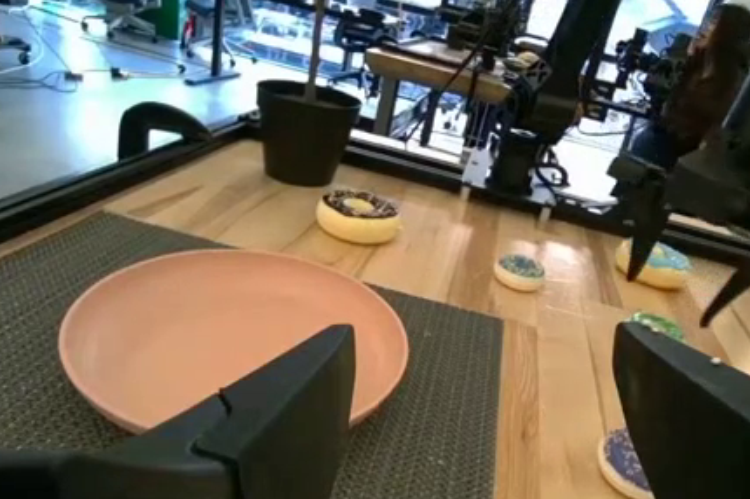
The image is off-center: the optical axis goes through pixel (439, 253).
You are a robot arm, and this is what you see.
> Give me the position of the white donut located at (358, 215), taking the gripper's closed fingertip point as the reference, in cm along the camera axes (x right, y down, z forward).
(-8.6, -5.6, 43.1)
